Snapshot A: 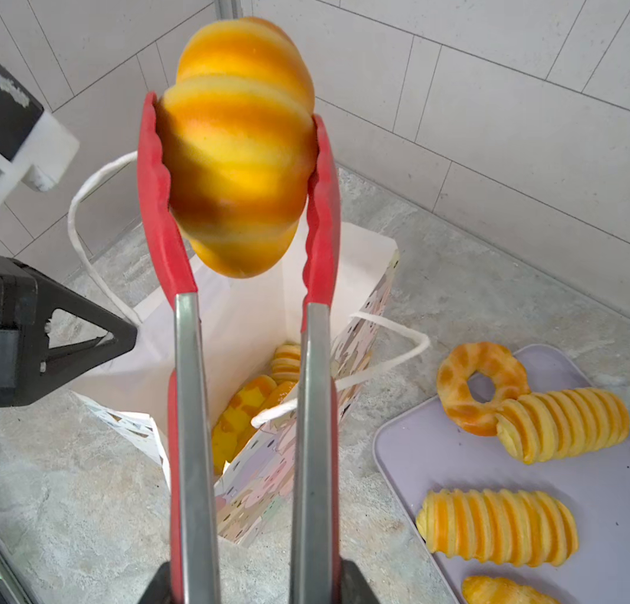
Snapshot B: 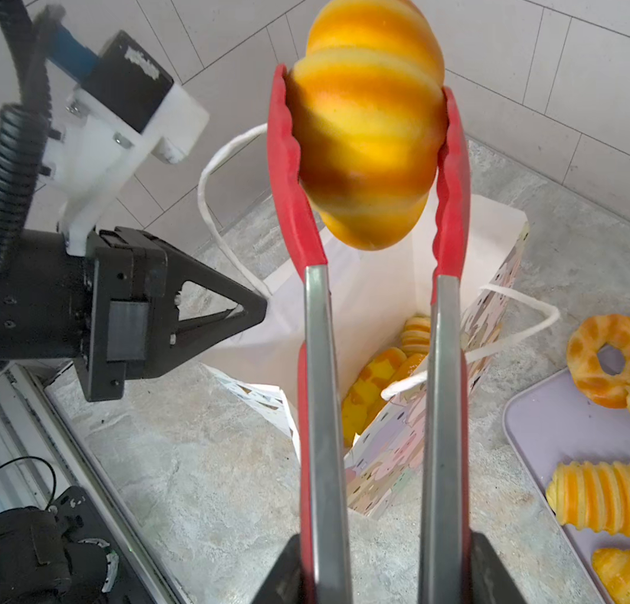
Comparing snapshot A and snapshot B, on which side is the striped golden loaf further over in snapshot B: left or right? right
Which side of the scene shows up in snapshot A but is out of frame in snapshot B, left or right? right
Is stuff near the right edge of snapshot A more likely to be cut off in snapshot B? yes
